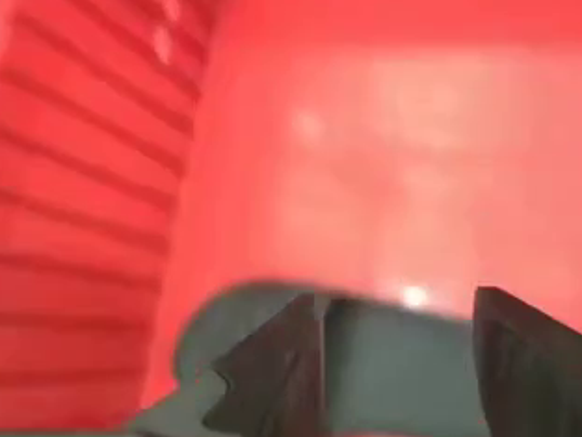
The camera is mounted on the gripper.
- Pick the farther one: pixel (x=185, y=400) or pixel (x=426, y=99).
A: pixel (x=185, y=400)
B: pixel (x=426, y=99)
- B
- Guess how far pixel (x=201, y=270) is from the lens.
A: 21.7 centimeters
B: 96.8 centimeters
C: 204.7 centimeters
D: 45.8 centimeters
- D
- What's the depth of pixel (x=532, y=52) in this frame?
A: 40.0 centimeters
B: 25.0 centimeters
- A
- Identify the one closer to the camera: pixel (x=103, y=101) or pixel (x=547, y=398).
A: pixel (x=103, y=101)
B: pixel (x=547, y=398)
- B
